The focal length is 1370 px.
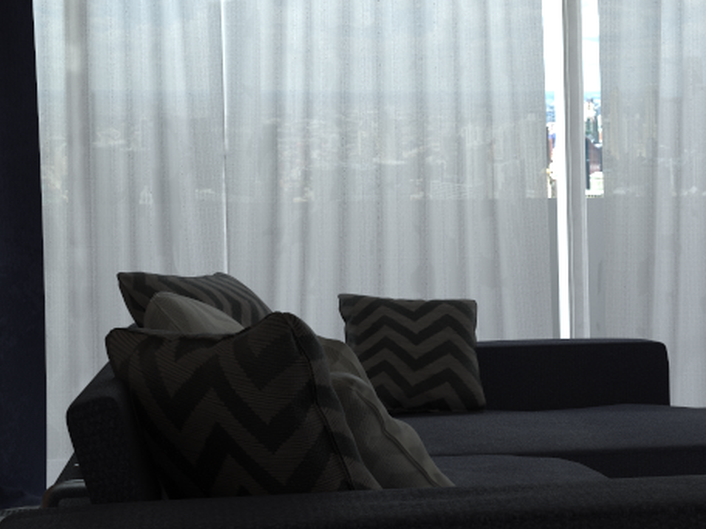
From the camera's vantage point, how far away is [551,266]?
4836 mm

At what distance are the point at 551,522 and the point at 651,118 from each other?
3560 millimetres

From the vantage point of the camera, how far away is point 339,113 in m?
4.61

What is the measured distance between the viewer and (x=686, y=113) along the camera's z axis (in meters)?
4.77

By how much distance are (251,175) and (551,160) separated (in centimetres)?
107

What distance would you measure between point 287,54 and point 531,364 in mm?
1378

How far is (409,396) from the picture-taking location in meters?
3.79

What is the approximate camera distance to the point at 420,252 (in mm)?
4635

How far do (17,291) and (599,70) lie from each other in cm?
209

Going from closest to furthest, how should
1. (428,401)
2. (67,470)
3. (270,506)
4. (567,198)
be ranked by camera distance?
(270,506) < (67,470) < (428,401) < (567,198)

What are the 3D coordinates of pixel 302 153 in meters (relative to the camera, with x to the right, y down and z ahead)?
(-0.17, -0.37, 4.61)

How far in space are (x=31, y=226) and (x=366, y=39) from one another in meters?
1.28

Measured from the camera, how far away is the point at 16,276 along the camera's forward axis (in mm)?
4451

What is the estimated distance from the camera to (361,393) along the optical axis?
5.25 ft

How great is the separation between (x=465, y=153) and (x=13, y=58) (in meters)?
1.53

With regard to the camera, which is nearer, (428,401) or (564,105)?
(428,401)

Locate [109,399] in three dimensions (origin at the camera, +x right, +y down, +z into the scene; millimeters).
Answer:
(-256, 142, 1445)

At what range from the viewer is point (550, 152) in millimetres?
4835

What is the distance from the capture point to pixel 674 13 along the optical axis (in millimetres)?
4733

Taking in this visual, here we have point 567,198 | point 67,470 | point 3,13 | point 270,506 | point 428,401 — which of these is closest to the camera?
point 270,506

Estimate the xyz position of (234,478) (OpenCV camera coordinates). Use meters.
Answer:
(-0.13, 0.24, 1.51)

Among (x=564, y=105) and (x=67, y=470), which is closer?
(x=67, y=470)

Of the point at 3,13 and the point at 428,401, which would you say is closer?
the point at 428,401
